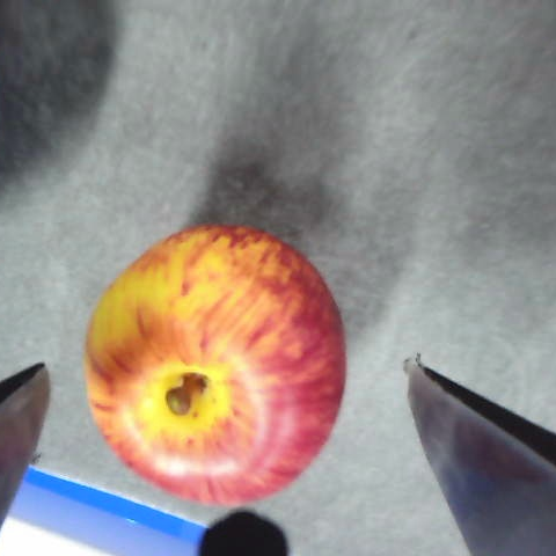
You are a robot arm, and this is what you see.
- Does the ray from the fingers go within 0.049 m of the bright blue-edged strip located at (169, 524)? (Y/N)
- N
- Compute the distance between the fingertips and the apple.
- about 0.019 m
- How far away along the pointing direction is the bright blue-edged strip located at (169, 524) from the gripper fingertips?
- about 0.049 m
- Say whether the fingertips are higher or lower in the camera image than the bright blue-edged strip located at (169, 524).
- higher
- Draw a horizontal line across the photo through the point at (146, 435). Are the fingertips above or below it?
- above
